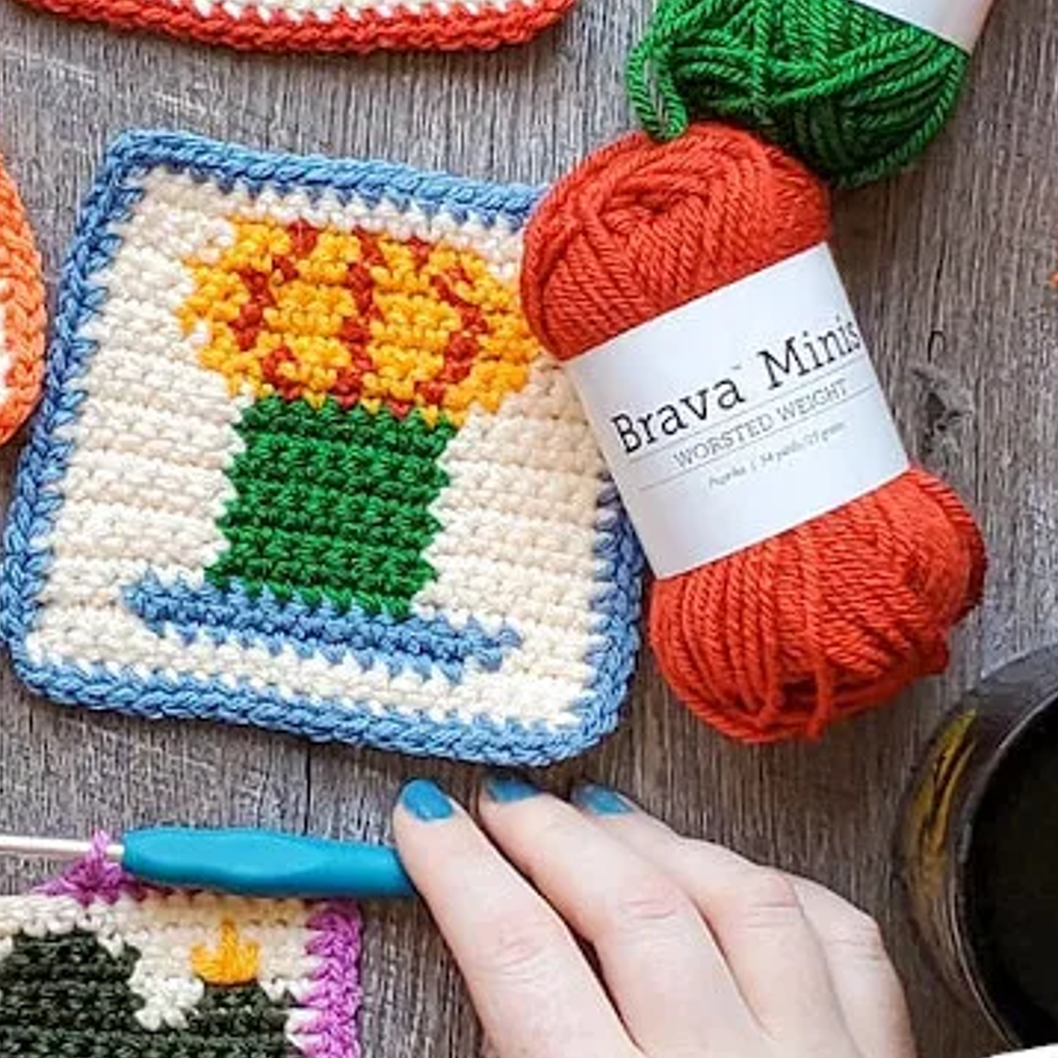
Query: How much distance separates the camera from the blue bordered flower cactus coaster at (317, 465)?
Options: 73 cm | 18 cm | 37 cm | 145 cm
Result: 73 cm
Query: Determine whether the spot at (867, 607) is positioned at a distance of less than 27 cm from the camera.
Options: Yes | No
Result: No
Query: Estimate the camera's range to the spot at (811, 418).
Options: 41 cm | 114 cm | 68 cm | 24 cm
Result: 68 cm
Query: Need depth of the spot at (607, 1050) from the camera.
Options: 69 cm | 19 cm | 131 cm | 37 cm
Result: 69 cm
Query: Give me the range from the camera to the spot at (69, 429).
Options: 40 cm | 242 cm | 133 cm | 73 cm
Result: 73 cm
